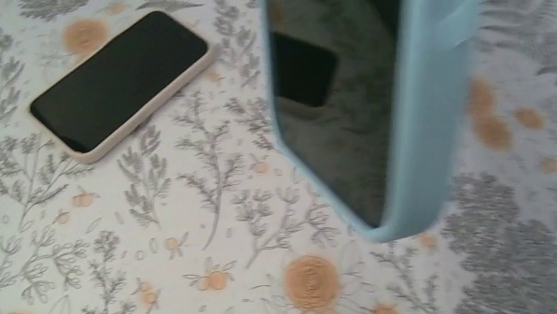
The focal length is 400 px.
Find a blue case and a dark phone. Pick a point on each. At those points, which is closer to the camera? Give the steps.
Blue case: at (438, 3), depth: about 5.6 cm
Dark phone: at (105, 90), depth: about 32.1 cm
Compare the depths: 5.6 < 32.1
Closer to the camera: blue case
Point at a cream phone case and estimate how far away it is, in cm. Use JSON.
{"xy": [89, 157], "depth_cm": 30.4}
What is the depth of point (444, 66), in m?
0.06
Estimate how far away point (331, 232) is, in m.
0.29
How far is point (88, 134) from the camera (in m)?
0.31
